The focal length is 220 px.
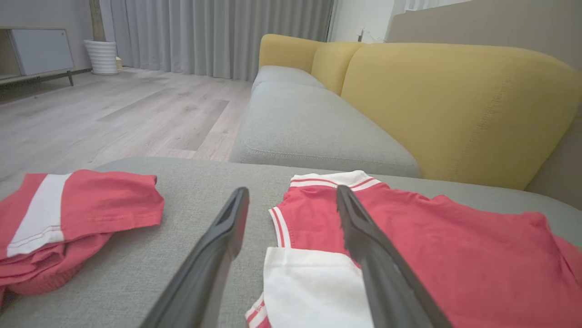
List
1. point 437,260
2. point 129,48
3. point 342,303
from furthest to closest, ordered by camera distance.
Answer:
point 129,48, point 437,260, point 342,303

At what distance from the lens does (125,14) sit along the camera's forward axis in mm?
2929

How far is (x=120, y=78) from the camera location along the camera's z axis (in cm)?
252.2

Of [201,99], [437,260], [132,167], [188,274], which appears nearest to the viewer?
[188,274]

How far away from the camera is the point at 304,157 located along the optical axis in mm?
589

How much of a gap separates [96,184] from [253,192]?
0.611 feet

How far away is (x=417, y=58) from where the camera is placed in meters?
0.82

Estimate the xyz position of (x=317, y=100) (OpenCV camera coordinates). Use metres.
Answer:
(0.123, -0.343, 1.037)

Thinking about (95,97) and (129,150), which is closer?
(129,150)

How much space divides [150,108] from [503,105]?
206.9cm

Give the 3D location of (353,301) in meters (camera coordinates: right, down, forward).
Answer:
(0.055, 0.111, 0.191)

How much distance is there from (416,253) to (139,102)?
88.35 inches

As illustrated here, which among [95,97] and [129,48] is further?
[129,48]

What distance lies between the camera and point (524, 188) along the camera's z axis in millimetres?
657

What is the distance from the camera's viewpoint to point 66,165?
949mm

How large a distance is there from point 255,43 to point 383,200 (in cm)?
361.1

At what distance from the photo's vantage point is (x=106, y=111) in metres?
1.56

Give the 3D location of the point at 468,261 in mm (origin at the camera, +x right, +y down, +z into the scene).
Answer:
(206, 101, 250)

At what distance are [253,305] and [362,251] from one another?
0.504 ft

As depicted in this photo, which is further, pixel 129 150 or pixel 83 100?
pixel 83 100

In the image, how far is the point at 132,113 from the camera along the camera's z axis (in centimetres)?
159.1

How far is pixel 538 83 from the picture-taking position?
0.49 metres

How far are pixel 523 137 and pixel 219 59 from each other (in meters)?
3.64
